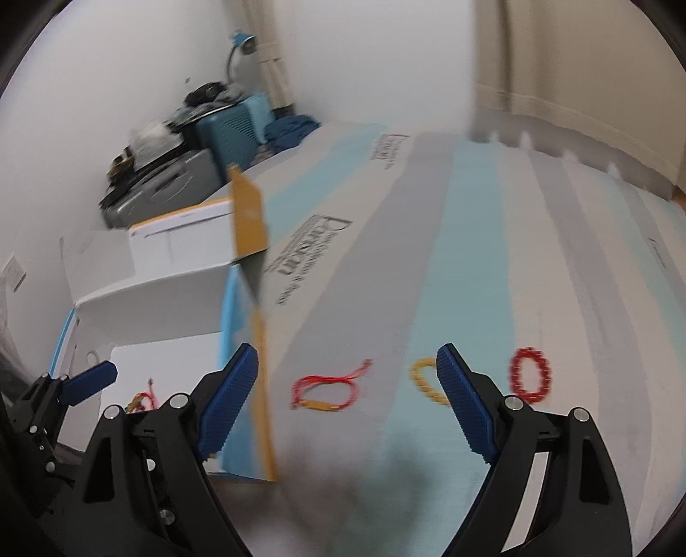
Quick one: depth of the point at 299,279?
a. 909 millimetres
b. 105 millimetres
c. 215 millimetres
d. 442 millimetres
d. 442 millimetres
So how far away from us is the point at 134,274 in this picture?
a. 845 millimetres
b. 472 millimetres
b. 472 millimetres
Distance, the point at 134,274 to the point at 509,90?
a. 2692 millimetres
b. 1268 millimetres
b. 1268 millimetres
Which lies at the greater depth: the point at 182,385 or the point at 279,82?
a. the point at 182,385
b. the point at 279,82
b. the point at 279,82
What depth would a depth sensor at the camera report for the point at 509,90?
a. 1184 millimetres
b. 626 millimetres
b. 626 millimetres
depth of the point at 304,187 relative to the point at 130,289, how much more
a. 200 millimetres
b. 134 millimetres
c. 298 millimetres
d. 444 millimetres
d. 444 millimetres
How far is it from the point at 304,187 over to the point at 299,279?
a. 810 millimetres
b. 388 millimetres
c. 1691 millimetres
b. 388 millimetres
